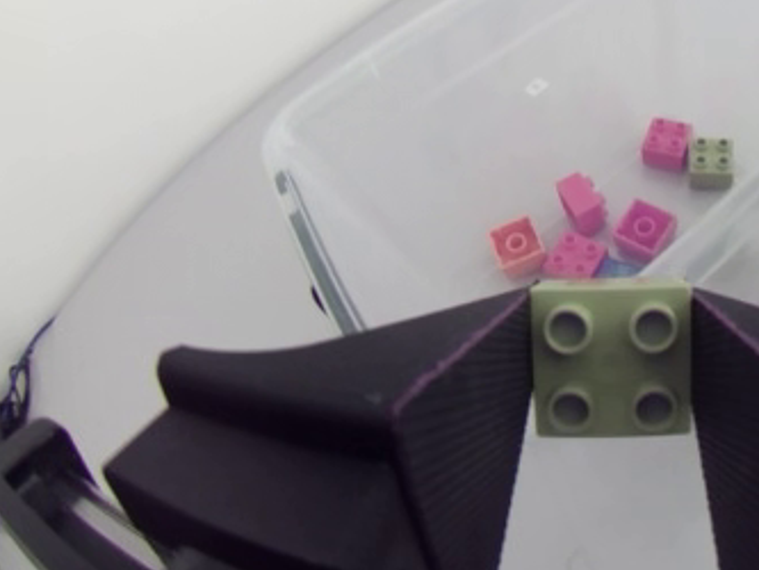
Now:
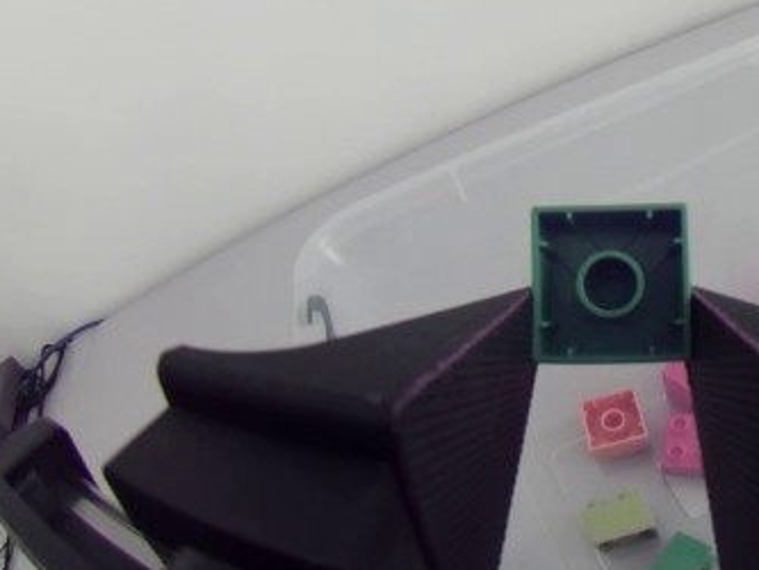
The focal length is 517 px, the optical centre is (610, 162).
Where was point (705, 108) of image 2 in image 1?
out of view
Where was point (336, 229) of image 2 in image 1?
[288, 118]
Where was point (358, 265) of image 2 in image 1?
[309, 144]
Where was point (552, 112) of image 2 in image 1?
[421, 9]
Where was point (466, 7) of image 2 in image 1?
out of view
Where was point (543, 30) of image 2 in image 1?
out of view
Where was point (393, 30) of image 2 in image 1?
out of view
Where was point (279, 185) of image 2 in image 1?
[188, 128]
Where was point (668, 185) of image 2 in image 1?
[529, 45]
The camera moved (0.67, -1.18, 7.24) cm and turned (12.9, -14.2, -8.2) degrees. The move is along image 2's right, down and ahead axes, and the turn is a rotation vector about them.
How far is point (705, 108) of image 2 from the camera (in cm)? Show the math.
Match in image 1: out of view, so can't triangulate
Depth: about 22.1 cm
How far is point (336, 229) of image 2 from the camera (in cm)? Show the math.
Match in image 1: (288, 118)
Lens distortion: too large to triangulate
Depth: about 17.6 cm
